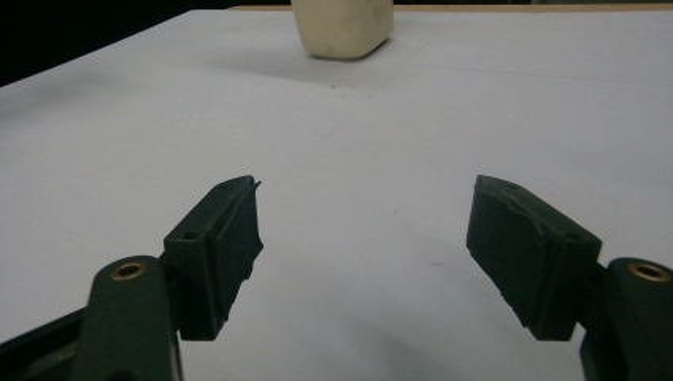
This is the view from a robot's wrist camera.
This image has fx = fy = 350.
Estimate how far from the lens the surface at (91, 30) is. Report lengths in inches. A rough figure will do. I'd estimate 25 in.
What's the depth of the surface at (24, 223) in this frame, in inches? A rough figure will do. Approximately 9 in.
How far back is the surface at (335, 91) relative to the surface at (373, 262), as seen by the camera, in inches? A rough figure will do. Around 5 in deeper.
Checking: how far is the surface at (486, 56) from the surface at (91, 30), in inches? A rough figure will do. 28 in or so.
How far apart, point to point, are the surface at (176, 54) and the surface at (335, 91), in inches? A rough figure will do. Estimated: 11 in.
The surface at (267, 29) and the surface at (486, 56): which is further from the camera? That would be the surface at (267, 29).
